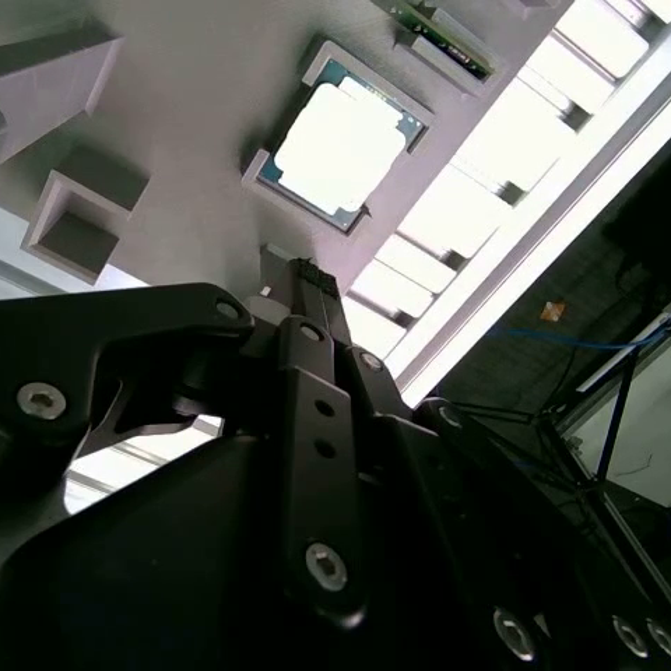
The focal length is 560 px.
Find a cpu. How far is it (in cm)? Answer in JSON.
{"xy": [344, 148], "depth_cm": 22.6}
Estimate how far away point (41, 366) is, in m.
0.079
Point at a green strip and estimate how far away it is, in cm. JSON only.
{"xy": [443, 44], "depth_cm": 19.8}
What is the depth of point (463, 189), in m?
0.254
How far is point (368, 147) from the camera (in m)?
0.225
